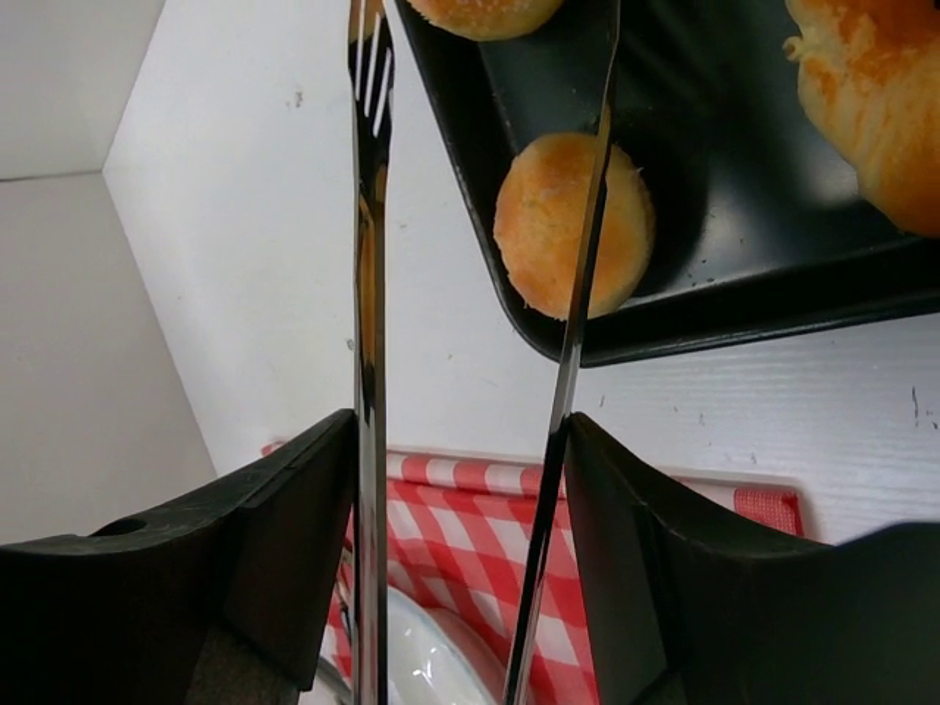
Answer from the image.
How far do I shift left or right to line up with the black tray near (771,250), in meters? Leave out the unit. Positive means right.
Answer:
0.099
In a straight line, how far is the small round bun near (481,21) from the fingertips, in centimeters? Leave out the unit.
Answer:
14.8
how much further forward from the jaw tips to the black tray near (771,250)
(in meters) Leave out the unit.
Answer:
0.062
